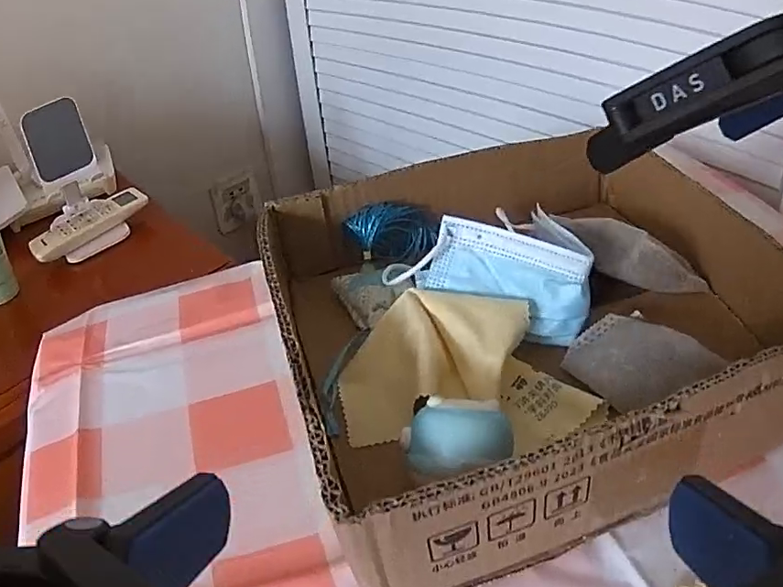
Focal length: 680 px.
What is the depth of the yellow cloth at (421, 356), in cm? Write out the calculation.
Actual span ≈ 10.7 cm
Endpoints: (339, 391), (528, 312)
Span in the image = √((528 − 339)² + (391 − 312)²) = 205 px
Distance = focal length × actual span / span in the image = 680 × 10.7 / 205 = 35.5 cm
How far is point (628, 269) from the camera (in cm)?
37.5
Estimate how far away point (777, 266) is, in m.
0.33
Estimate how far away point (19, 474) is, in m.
0.51
